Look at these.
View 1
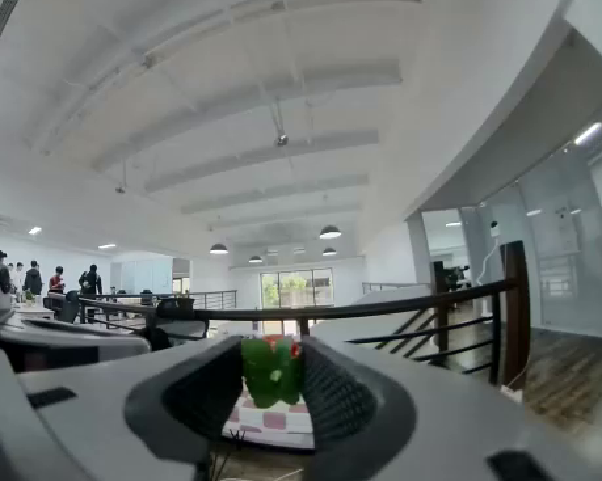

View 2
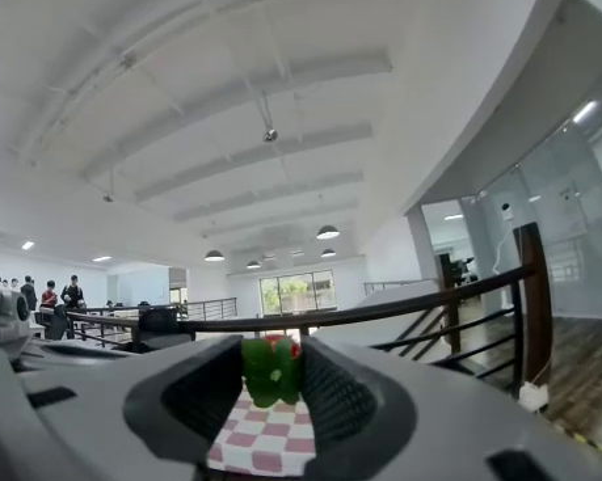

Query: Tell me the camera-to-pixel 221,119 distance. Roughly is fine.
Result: 2.5 m
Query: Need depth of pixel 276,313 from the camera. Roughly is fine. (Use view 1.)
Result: 1.3 m
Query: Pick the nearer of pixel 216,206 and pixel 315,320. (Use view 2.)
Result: pixel 315,320
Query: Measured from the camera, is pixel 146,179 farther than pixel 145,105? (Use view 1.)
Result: yes
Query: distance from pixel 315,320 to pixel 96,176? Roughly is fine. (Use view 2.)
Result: 4.2 m
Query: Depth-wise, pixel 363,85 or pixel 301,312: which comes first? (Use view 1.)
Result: pixel 301,312
